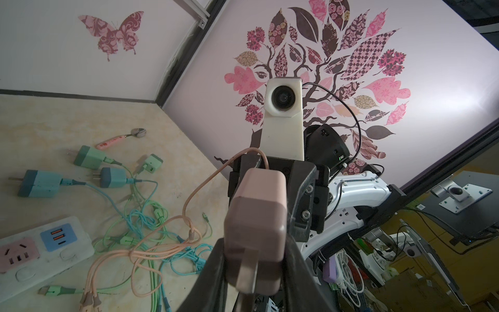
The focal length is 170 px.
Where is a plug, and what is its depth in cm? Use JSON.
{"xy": [113, 178], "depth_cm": 41.1}
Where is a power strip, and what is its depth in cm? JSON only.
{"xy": [44, 250], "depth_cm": 26.0}
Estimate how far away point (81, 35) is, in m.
0.491
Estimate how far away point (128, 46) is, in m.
0.613
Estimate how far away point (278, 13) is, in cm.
71.5
